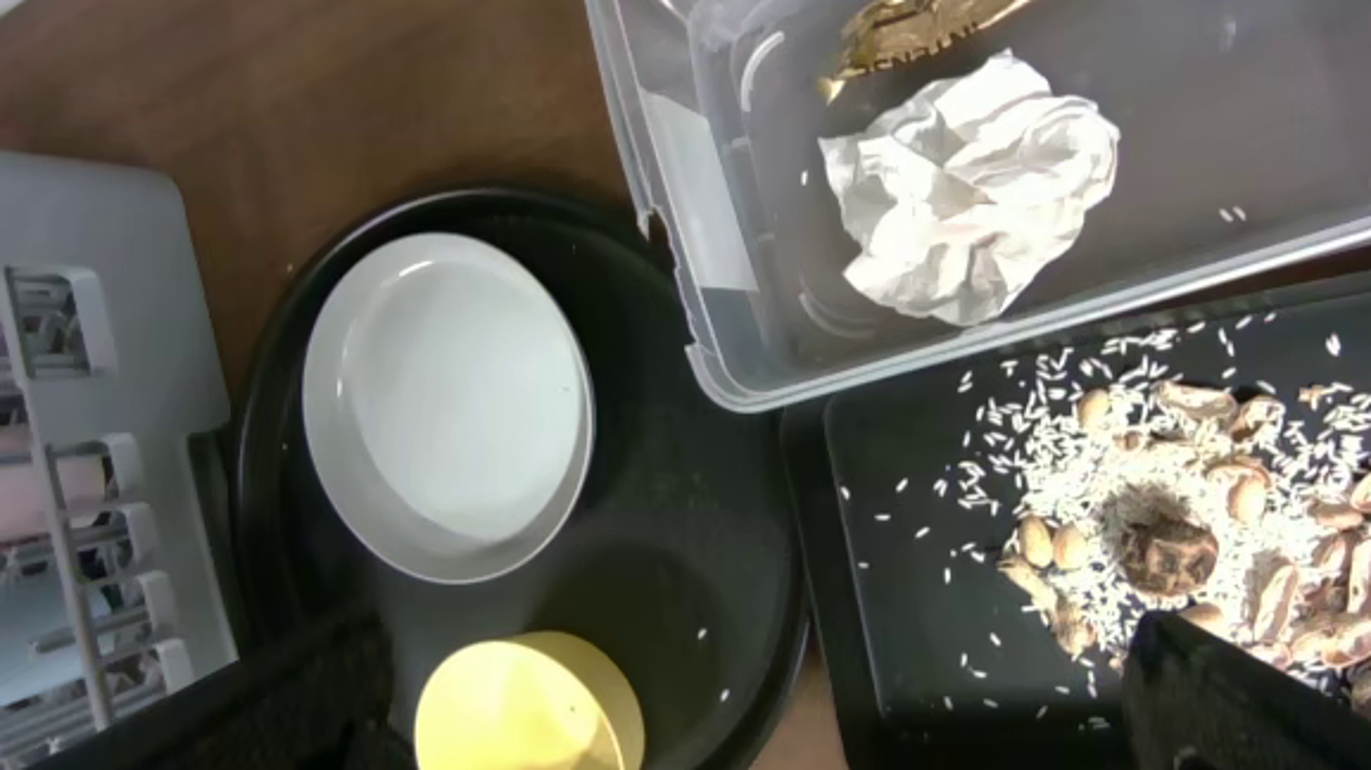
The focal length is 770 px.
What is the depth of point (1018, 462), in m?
0.34
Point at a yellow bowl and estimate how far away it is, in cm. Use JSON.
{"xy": [531, 723], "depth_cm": 42.0}
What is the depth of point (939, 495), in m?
0.35
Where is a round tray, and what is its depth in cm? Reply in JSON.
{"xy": [661, 578], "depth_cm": 39.4}
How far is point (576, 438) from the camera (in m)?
0.40
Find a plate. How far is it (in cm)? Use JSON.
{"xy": [445, 386], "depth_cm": 42.9}
